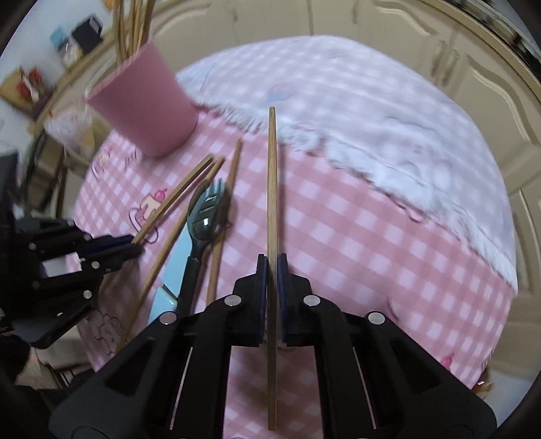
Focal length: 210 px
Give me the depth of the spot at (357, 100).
173 millimeters
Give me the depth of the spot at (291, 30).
835 millimeters
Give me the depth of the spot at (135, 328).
140 millimeters
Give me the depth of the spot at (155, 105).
146 millimeters
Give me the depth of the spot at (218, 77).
225 millimeters
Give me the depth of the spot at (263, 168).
169 millimeters
